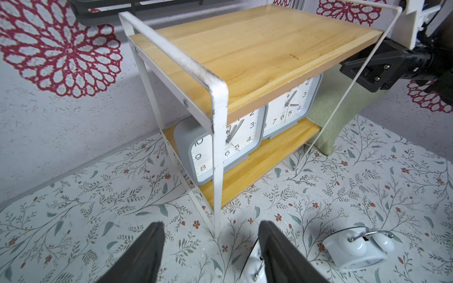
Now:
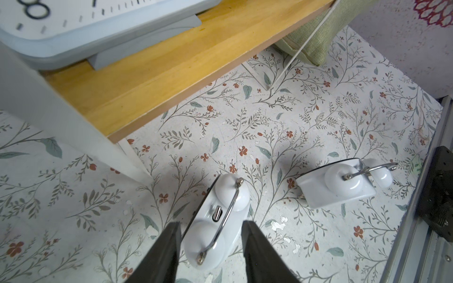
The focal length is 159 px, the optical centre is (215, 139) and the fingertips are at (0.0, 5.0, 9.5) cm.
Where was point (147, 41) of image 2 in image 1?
[229, 169]
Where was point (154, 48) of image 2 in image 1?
[231, 171]
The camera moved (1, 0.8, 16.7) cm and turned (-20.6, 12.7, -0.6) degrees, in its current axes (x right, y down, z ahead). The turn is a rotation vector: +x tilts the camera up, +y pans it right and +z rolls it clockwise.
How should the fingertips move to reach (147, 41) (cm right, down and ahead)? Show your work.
Same point in image 1: (229, 169)
Lens distortion: small, but non-square pixels can throw off triangulation
Depth by eye: about 10.1 cm
Right of the camera: about -4.3 cm
Down from the camera: about -5.9 cm
From the fingertips = (right, down, depth) - fingertips = (-4.3, -5.9, 10.1) - (0.0, 5.0, 9.5) = (-4.3, -10.9, 0.6) cm
Would the fingertips close on that exact spot? no
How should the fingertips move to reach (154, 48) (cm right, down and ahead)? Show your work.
Same point in image 1: (231, 171)
Lens distortion: small, but non-square pixels can throw off triangulation
Depth by eye: about 10.7 cm
Right of the camera: about -4.1 cm
Down from the camera: about -5.8 cm
From the fingertips = (right, down, depth) - fingertips = (-4.1, -5.8, 10.7) - (0.0, 5.0, 9.5) = (-4.1, -10.8, 1.2) cm
Would the fingertips close on that exact spot? no
